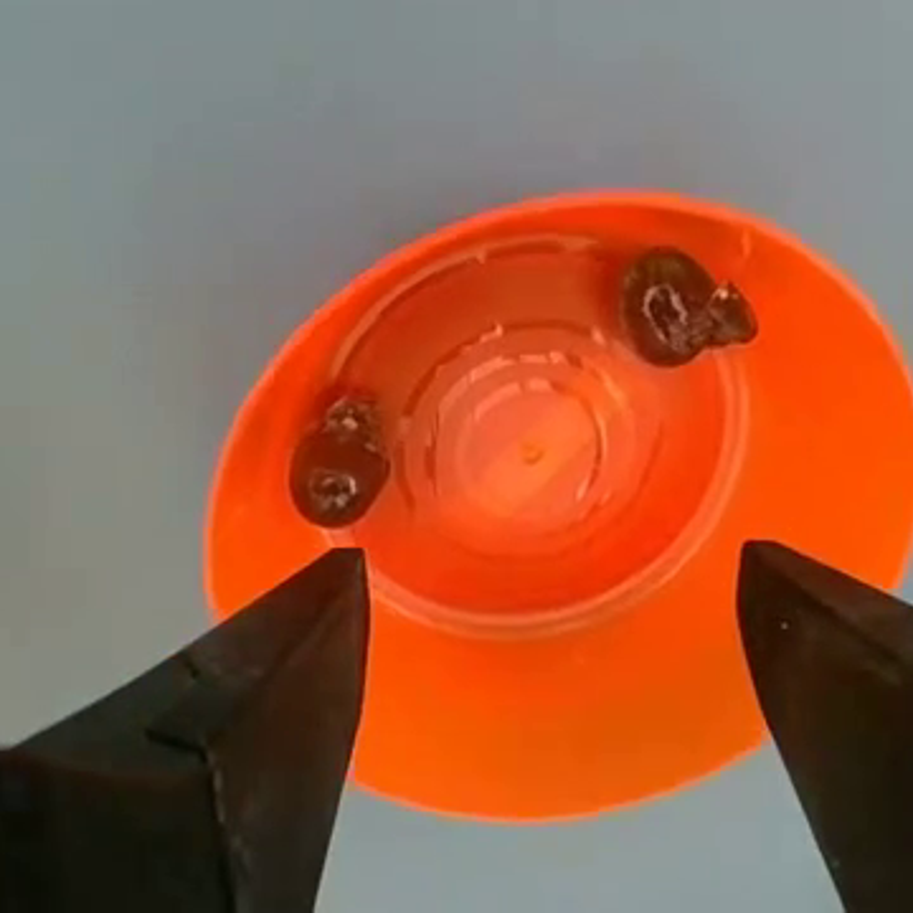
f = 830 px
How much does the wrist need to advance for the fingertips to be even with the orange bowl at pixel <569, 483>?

6.6 centimetres along the approach axis.

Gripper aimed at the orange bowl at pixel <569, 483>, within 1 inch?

Yes.

